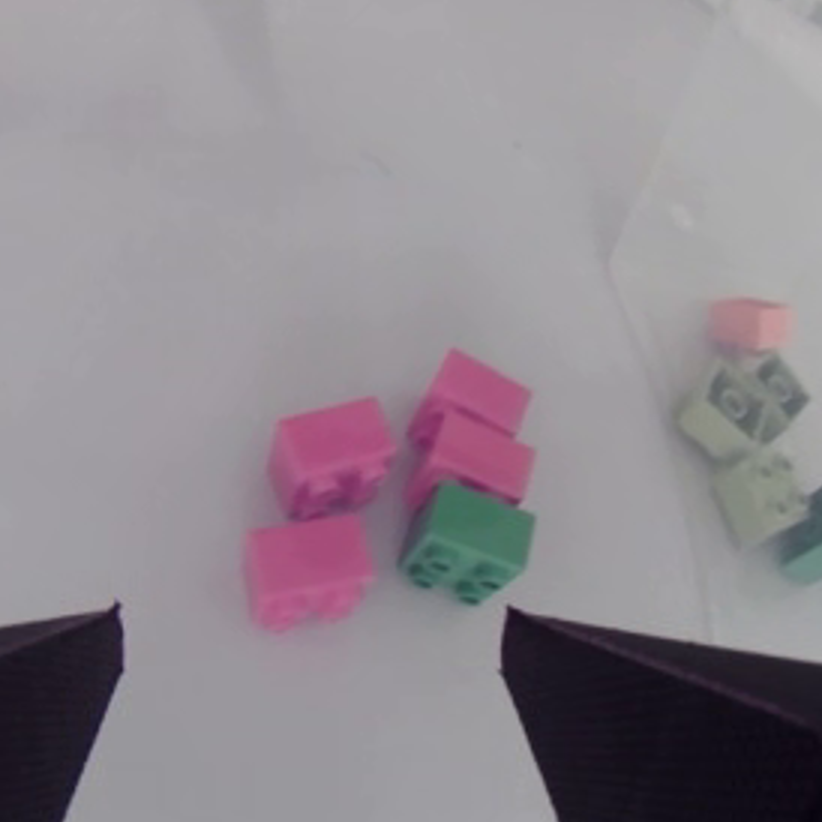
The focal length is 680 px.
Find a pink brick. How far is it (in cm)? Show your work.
Position in the image: (310, 562)
Endpoints: (246, 583), (370, 563)
Span in pixels = √((370 − 246)² + (583 − 563)²) = 126 px
True span ≈ 3.4 cm
Depth = focal length × true span / span in pixels = 680 × 3.4 / 126 = 18.3 cm
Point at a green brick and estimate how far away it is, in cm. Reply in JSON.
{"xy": [472, 532], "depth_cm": 19.1}
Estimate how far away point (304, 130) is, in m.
0.313
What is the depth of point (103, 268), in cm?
25.3
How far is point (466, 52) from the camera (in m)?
0.389
